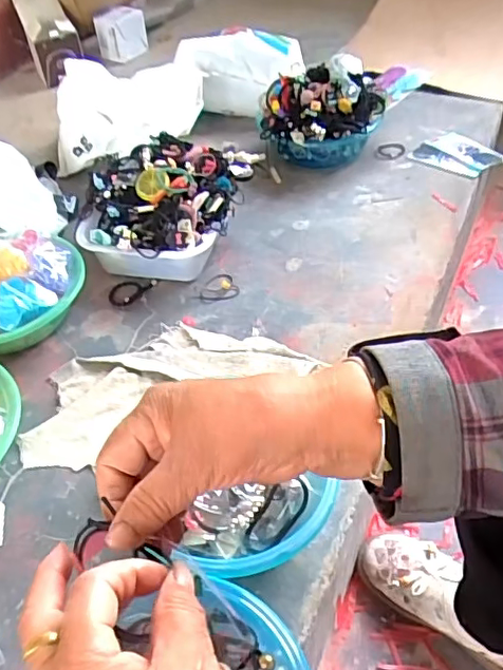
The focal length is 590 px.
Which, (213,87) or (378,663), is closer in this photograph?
(378,663)

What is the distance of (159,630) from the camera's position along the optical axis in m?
0.224

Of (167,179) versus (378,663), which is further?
(167,179)

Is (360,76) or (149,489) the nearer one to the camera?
(149,489)

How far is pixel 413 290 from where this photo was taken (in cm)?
86.3

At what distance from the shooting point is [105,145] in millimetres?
1143

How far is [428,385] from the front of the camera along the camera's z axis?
0.275m

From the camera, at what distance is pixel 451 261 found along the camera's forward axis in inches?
35.81

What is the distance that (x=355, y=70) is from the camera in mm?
1077

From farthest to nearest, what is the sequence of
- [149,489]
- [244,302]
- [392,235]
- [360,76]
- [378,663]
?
[360,76]
[392,235]
[244,302]
[378,663]
[149,489]

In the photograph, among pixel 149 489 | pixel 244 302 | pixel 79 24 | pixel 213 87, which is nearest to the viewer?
pixel 149 489

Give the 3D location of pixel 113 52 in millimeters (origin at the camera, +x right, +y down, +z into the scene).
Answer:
(-394, -805, 1716)

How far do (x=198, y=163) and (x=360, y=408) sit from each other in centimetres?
74.6

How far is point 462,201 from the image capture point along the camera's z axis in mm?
1019

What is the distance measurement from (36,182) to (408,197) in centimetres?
66.5

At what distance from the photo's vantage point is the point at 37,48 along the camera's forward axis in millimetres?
1520

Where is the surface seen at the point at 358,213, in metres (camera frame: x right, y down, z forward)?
(0.181, -0.205, 1.020)

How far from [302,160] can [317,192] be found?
2.95 inches

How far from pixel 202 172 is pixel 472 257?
1.970 ft

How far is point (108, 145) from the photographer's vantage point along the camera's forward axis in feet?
3.727

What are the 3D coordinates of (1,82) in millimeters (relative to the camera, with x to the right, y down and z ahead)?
(-674, -680, 1609)

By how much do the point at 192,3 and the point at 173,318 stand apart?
1.638 meters

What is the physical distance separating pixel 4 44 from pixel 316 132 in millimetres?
1071
